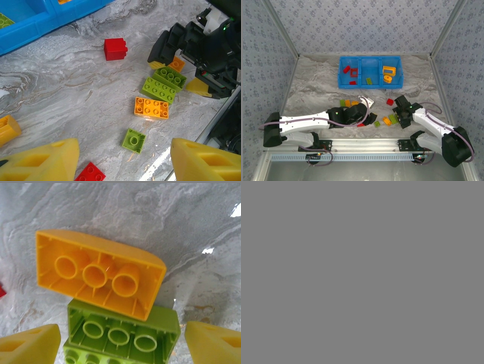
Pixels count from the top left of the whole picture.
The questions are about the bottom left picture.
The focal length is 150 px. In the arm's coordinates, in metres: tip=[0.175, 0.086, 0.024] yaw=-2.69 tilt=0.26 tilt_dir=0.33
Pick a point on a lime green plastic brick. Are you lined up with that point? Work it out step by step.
Lime green plastic brick: pixel (120, 330)
Going straight down, the gripper lands at: (122, 329)
Offset right in the image ≈ 0.001 m
Offset up in the image ≈ 0.006 m
Image right, in the arm's axes = (cos(yaw), sin(yaw)) = (cos(-2.69), sin(-2.69)) = (-0.900, -0.436)
Image up, in the arm's axes = (-sin(yaw), cos(yaw)) = (0.436, -0.900)
Move = offset right × image right + offset up × image up = 0.001 × (-0.900, -0.436) + 0.006 × (0.436, -0.900) = (0.002, -0.006) m
Goal = tip + move = (0.175, 0.086) + (0.002, -0.006) = (0.177, 0.080) m
Length of the move = √(0.002² + (-0.006)²) = 0.006 m
Lined up (within 0.02 m)? 0.006 < 0.02, so yes
